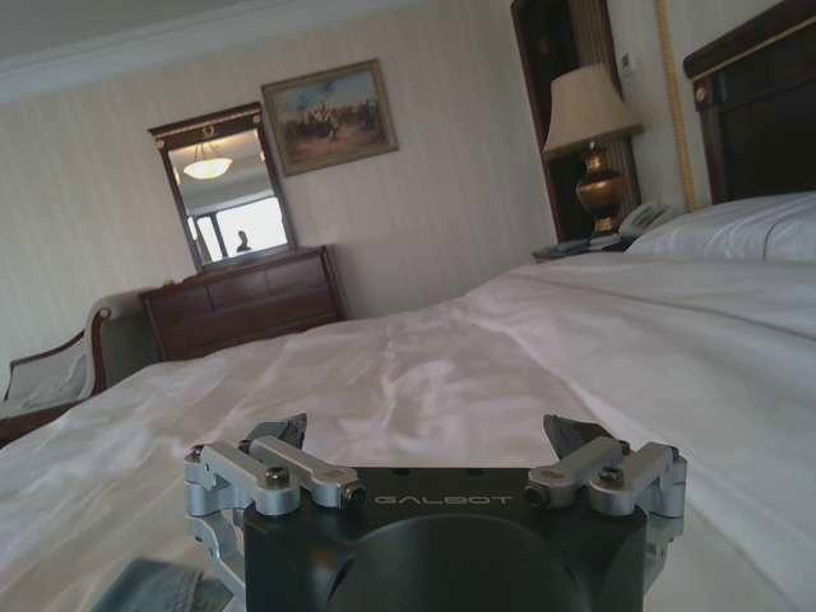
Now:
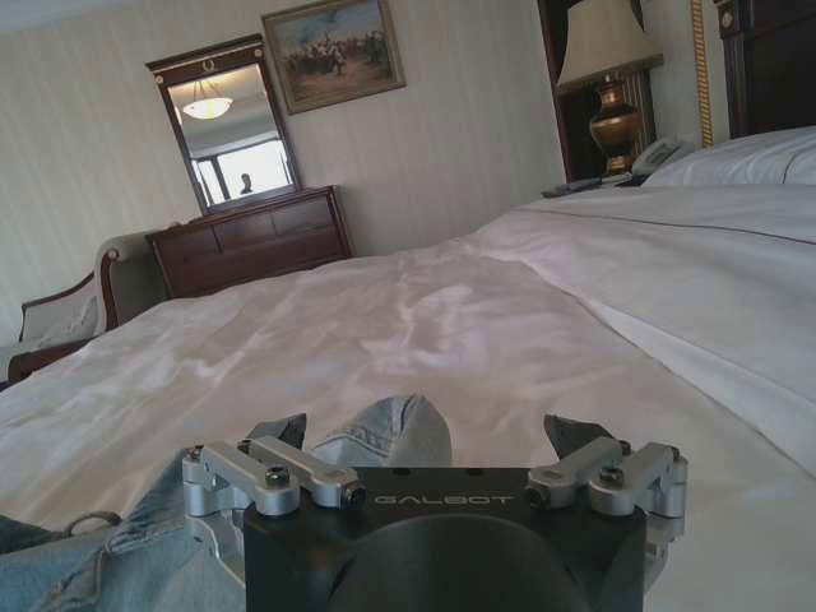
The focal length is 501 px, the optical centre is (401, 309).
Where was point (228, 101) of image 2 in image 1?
[228, 161]
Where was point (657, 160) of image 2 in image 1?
[642, 222]
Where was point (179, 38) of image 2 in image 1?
[181, 106]
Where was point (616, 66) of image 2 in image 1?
[599, 135]
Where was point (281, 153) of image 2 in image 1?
[278, 211]
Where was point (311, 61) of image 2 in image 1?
[308, 127]
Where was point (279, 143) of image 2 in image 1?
[277, 201]
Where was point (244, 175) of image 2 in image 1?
[240, 232]
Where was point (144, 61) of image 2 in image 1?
[146, 127]
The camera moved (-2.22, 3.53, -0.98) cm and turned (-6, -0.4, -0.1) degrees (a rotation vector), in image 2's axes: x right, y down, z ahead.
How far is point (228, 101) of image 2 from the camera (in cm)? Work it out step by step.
Same point in image 1: (228, 161)
Lens distortion: small
Without the rotation = (228, 161) rotated by (6, 0.4, 0.1) degrees = (226, 102)
Parallax in x = 226 − 228 = -2 px, too small to triangulate
Depth ≈ 321.3 cm
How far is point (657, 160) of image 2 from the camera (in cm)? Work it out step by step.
Same point in image 1: (642, 222)
Lens distortion: small
Without the rotation = (642, 222) rotated by (6, 0.4, 0.1) degrees = (652, 167)
Parallax in y = 167 − 160 = 7 px, too small to triangulate
Depth ≈ 187.1 cm
